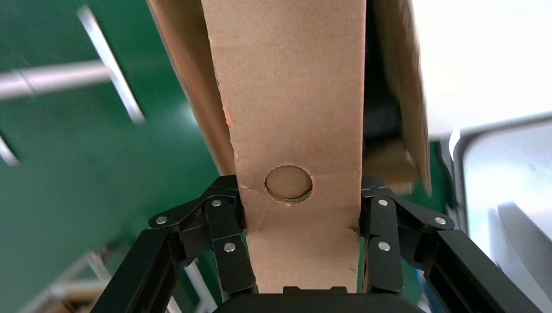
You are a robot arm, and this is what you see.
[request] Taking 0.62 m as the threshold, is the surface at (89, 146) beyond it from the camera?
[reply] Yep.
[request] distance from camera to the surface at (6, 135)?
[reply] 158.0 cm.
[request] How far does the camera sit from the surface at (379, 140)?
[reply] 55.6 cm.
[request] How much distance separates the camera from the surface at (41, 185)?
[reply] 172.3 cm.
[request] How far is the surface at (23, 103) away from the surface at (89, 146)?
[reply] 37.6 cm.
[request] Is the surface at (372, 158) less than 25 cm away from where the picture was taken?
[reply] Nope.
